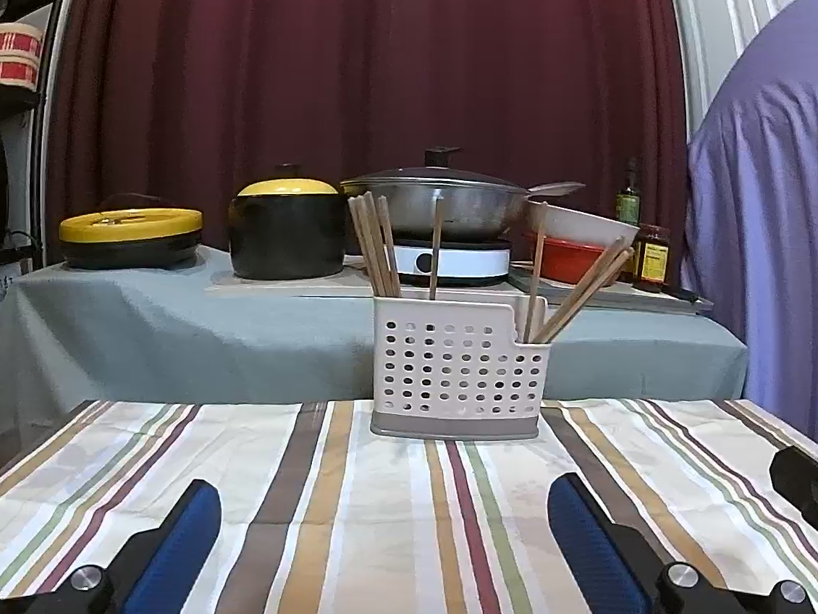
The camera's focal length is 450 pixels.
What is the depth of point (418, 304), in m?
0.42
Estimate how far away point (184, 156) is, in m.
0.97
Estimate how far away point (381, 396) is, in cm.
46.2
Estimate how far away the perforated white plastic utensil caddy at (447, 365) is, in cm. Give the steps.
Real size: about 18.0 cm
Opposite edges: (374, 364), (546, 368)
Apparent size = sqrt((546 - 374)^2 + (368 - 364)^2) = 172 px
Distance = focal length * real size / apparent size = 450 * 18.0 / 172 = 47.1 cm
